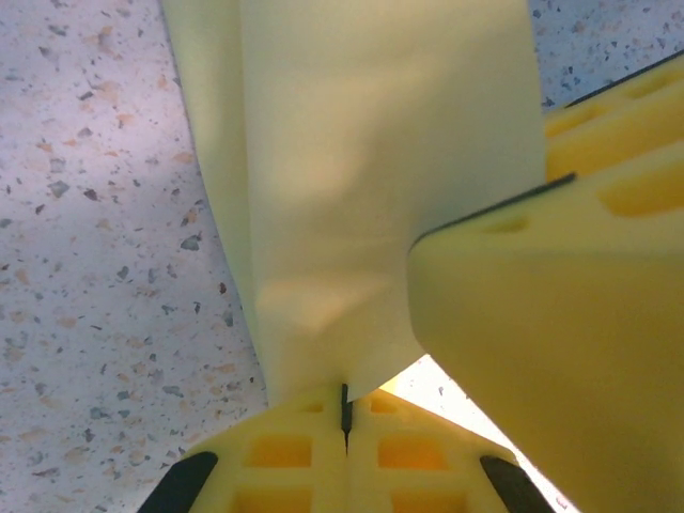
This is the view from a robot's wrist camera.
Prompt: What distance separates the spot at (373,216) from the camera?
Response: 3 inches

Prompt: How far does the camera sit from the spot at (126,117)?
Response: 3 inches

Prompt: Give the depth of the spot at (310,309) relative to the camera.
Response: 4 inches

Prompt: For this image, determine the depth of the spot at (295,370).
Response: 4 inches

